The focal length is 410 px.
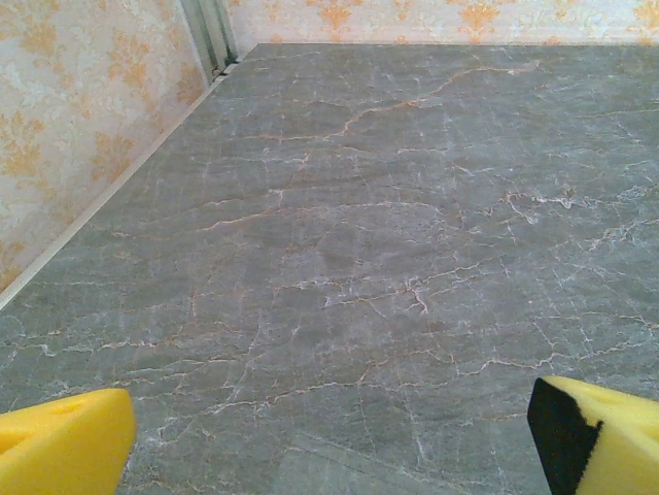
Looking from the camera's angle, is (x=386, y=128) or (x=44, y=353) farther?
(x=386, y=128)

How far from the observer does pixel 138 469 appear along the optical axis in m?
0.164

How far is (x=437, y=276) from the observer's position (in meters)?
0.210

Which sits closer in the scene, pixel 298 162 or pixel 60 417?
pixel 60 417

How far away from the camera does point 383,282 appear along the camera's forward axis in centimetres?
21.2

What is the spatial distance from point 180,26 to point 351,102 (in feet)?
0.753

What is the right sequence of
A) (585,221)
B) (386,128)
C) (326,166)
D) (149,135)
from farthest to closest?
(149,135), (386,128), (326,166), (585,221)

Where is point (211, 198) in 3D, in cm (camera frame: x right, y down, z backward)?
(-7.7, -3.4, -27.6)

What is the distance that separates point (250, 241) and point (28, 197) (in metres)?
0.199

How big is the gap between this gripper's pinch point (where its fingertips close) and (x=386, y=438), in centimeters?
8.2

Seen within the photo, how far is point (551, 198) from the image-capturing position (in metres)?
0.237

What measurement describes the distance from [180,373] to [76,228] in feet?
0.487

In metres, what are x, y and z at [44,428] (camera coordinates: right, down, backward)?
(-0.050, 0.032, -0.072)

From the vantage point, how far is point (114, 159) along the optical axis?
0.381 m

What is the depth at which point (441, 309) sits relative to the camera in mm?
197

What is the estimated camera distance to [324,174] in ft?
0.909

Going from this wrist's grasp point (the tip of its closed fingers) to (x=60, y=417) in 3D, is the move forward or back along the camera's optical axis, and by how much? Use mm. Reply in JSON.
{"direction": "back", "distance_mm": 18}

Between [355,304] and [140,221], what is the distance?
16.0 cm

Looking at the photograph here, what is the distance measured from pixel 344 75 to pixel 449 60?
9.7cm

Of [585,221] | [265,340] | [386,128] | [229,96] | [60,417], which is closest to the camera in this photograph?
[60,417]

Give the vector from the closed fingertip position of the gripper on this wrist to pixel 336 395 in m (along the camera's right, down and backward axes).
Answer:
(0.004, 0.029, -0.081)

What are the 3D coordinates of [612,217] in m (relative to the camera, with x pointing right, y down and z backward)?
(0.159, -0.017, -0.222)

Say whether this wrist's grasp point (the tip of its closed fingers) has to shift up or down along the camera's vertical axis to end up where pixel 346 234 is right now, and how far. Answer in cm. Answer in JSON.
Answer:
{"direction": "up", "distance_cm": 4.3}

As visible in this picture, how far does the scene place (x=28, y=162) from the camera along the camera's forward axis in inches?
12.04

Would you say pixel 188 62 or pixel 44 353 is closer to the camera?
pixel 44 353

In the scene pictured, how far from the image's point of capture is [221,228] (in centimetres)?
25.5

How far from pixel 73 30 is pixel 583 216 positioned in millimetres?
393
